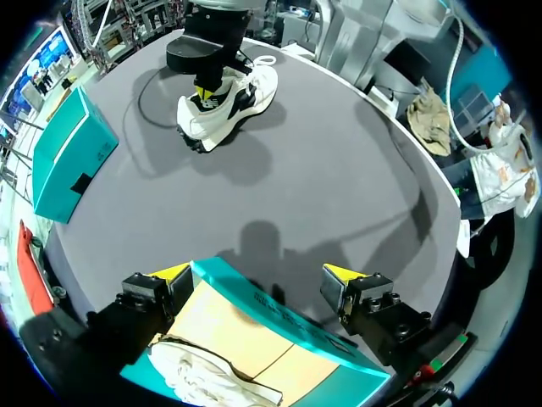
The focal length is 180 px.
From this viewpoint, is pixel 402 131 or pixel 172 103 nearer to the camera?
pixel 172 103

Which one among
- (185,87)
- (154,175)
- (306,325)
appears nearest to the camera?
(306,325)

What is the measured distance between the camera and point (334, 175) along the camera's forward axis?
0.36 meters

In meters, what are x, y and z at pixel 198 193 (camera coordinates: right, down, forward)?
(-0.127, -0.018, 0.326)

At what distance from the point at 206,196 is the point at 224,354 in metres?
0.31

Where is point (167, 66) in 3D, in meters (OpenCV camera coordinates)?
(-0.355, -0.494, 0.434)

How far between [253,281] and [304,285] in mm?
93

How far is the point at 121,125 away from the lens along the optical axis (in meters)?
0.36

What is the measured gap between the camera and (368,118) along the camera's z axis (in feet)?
1.38

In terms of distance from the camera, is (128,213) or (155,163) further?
(155,163)

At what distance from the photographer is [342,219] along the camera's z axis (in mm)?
336

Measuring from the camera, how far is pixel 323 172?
1.176ft

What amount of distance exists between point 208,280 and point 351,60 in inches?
36.90

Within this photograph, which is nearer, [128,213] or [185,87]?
[128,213]

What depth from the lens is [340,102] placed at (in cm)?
42.6

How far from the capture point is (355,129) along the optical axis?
402 mm

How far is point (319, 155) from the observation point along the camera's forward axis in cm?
36.8

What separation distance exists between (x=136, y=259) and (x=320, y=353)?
35.5cm

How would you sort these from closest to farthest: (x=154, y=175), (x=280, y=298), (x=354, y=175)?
1. (x=280, y=298)
2. (x=154, y=175)
3. (x=354, y=175)

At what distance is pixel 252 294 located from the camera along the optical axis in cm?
21.9

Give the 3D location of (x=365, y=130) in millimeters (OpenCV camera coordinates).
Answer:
(274, -199, 406)

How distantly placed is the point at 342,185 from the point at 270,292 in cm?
25.8

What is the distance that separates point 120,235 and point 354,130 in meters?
0.61
